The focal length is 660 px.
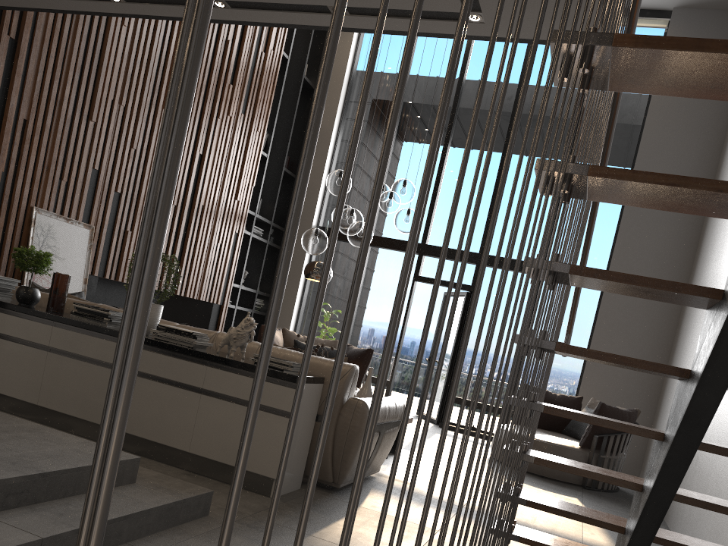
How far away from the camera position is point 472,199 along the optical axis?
1019 millimetres

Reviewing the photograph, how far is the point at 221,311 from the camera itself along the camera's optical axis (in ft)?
28.6

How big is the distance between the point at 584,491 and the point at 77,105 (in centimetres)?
583

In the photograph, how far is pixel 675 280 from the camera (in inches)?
336

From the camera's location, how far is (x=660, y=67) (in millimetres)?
1645

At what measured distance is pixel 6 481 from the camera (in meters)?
2.19

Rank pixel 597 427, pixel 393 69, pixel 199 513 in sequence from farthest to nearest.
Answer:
pixel 393 69
pixel 597 427
pixel 199 513

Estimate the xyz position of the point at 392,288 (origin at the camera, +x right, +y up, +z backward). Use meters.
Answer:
(0.42, -0.24, -9.97)

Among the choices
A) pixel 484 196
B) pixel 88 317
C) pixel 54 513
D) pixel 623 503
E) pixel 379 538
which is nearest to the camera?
pixel 379 538

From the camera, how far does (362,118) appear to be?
565mm

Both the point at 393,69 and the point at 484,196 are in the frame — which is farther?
the point at 393,69

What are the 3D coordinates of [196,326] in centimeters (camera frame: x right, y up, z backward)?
(-214, -68, -844)

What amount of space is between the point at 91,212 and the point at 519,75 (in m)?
6.32

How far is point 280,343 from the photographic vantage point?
8.01m

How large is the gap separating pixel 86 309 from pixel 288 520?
2024mm

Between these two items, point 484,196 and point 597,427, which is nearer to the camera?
point 597,427

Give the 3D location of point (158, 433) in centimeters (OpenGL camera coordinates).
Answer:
(-122, -94, -381)

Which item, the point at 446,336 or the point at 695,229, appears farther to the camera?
the point at 695,229

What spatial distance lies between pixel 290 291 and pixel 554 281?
26.9 feet

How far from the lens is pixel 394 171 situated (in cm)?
1026

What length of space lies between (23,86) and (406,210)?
3.29 metres

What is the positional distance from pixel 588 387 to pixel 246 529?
670 cm

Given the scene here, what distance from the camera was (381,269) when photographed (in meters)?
10.1
